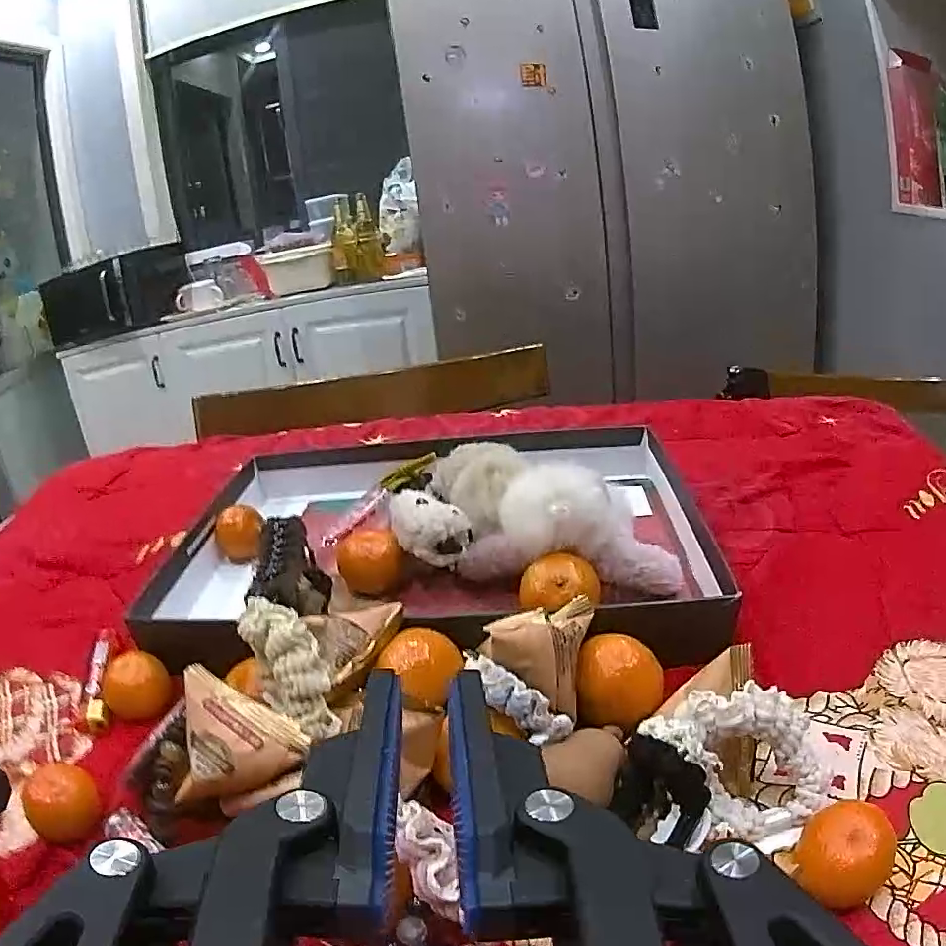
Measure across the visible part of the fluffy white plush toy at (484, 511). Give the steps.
True size ≈ 13.5 cm
Endpoints: (389, 504), (632, 523)
Apparent size = sqrt((632 - 389)^2 + (523 - 504)^2) = 244 px
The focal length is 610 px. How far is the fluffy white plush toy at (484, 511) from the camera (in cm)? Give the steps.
Depth = focal length * true size / apparent size = 610 * 13.5 / 244 = 33.8 cm
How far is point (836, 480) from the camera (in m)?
0.389
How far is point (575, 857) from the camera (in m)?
0.067
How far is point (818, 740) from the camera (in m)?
0.211
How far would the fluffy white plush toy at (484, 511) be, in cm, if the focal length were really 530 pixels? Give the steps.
Depth = focal length * true size / apparent size = 530 * 13.5 / 244 = 29.3 cm
